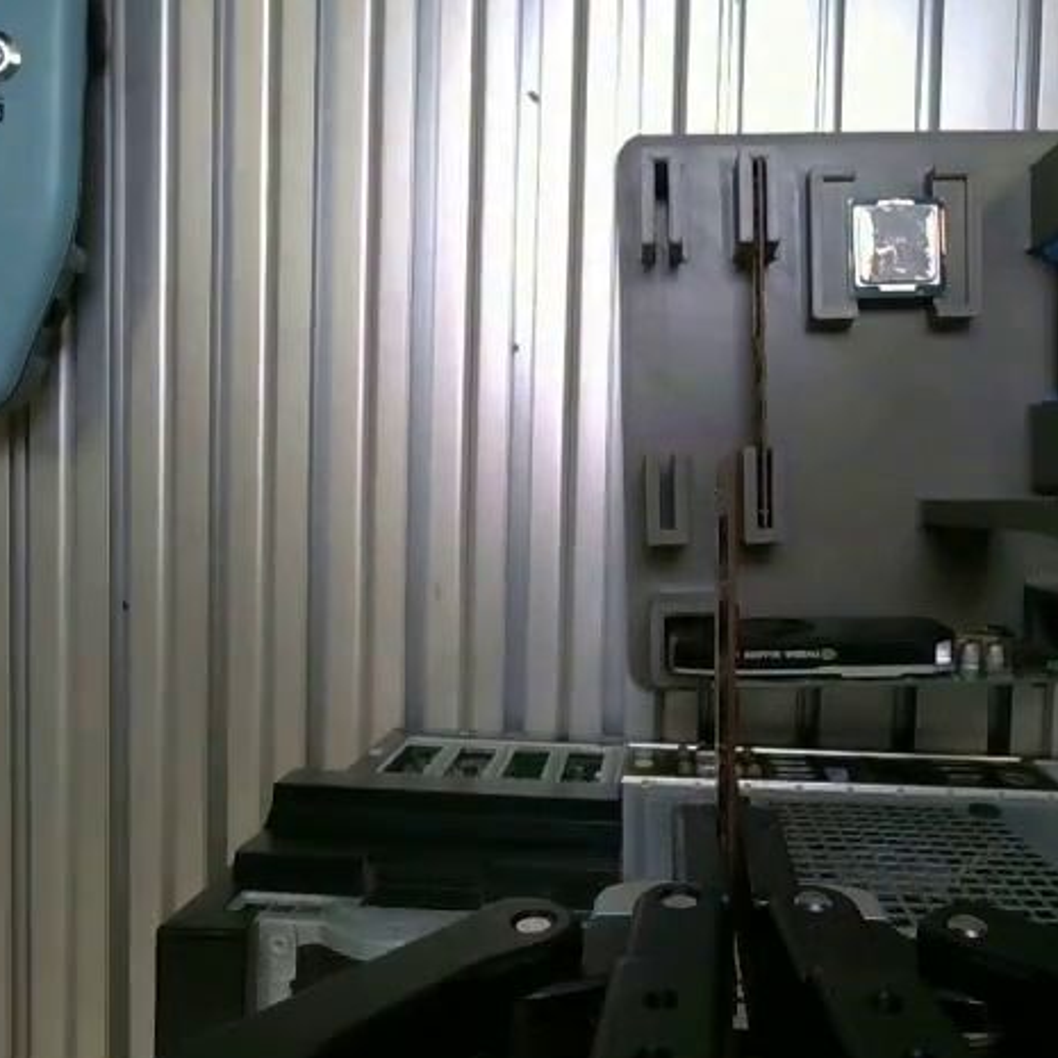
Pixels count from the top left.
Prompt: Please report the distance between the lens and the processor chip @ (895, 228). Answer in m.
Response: 0.334

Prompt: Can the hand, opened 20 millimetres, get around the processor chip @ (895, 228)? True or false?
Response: False

